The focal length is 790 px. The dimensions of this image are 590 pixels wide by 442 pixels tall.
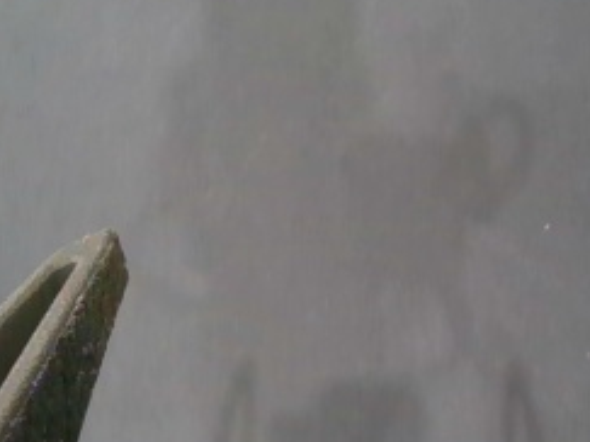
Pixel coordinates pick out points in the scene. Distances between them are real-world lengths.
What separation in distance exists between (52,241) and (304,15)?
0.139 m

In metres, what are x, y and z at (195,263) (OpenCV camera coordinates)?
(-0.039, 0.018, 0.324)

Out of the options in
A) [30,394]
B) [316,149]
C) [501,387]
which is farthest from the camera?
[316,149]

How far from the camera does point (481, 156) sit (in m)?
0.322

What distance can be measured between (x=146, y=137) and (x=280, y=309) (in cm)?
9.0

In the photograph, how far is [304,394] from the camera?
1.024 ft

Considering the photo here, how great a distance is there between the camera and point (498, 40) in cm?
33.0

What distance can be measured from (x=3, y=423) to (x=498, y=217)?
0.260m

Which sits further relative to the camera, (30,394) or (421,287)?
(421,287)

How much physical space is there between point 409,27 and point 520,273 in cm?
11.2

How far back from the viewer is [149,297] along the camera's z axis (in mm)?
323

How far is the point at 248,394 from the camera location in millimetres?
314

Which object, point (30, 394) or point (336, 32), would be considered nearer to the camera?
point (30, 394)

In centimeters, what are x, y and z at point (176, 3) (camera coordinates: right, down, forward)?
(-4.8, -9.0, 34.1)

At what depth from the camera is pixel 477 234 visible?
31.7 centimetres

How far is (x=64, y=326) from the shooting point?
0.102 metres

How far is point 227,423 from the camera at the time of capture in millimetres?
312

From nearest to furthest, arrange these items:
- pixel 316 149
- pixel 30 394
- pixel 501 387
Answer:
1. pixel 30 394
2. pixel 501 387
3. pixel 316 149

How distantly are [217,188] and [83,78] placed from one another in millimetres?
72

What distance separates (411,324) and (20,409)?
0.786 ft

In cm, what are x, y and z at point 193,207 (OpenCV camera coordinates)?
(-4.1, -0.5, 32.7)

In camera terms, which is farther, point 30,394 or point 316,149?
point 316,149

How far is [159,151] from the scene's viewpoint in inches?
13.07
